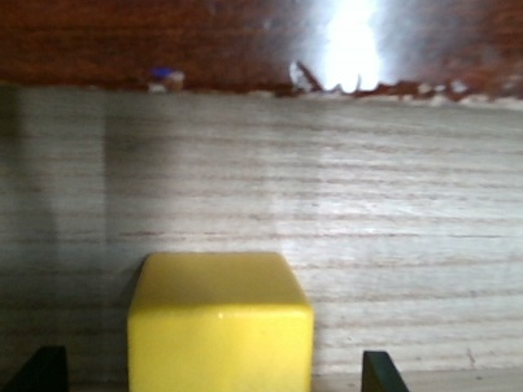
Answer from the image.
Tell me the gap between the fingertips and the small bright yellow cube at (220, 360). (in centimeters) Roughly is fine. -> 3
